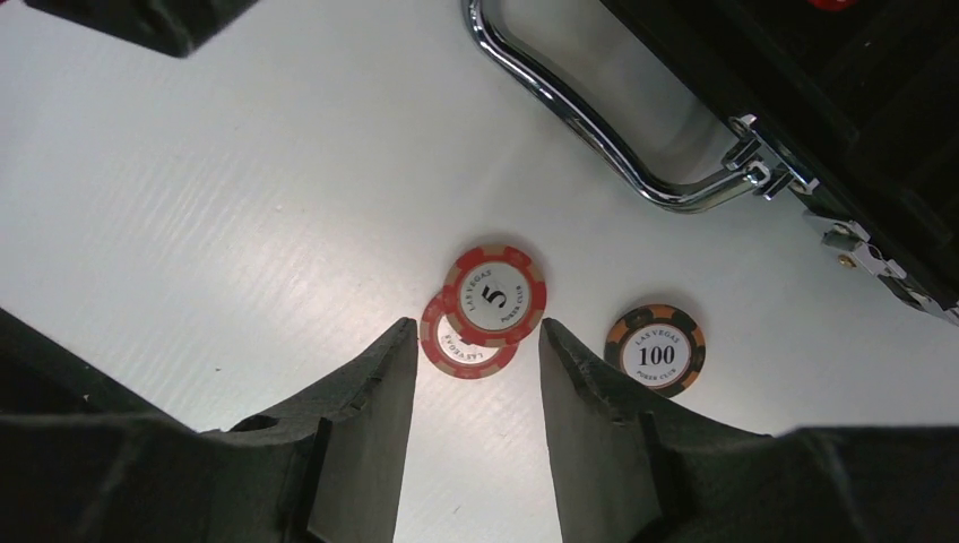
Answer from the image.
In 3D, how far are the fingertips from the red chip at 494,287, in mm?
It's 42 millimeters.

